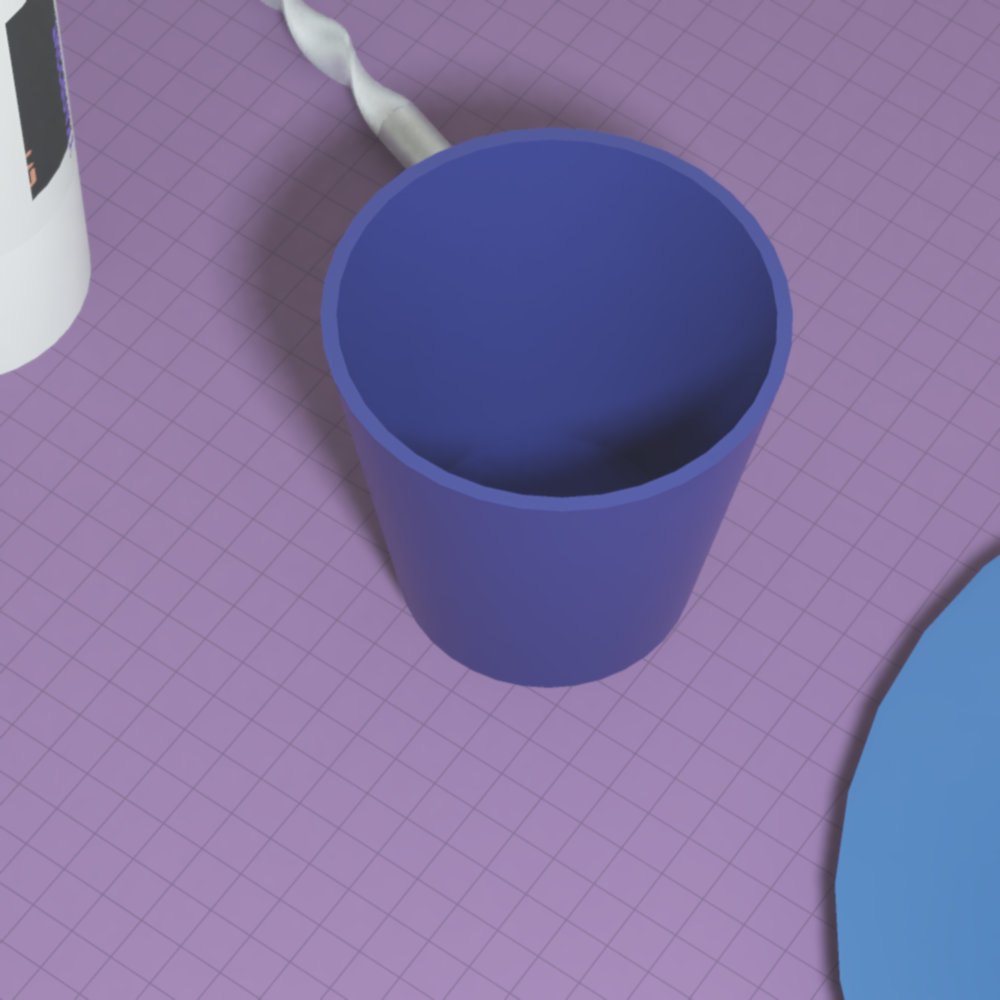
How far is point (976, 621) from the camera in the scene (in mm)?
729

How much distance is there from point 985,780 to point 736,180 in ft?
0.55

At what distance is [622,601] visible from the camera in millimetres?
706

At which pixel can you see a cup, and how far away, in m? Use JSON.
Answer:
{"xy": [553, 385], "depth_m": 0.759}

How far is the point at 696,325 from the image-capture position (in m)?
0.72

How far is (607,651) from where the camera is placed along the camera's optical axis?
2.392ft

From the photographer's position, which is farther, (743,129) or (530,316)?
(743,129)

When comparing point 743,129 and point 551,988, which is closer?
point 551,988

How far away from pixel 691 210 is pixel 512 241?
4.0 cm

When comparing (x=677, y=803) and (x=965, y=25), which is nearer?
(x=677, y=803)

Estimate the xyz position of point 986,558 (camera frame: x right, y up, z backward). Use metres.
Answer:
(0.103, -0.012, -0.761)

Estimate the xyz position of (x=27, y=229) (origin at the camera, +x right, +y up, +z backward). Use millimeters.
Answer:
(-99, 57, -750)

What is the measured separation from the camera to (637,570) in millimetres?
694

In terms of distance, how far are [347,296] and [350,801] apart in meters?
0.11

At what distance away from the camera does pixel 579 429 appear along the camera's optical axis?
76.8 centimetres

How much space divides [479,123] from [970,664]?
18.4 centimetres

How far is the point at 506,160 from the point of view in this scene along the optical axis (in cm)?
71.0

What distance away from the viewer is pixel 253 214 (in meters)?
0.81
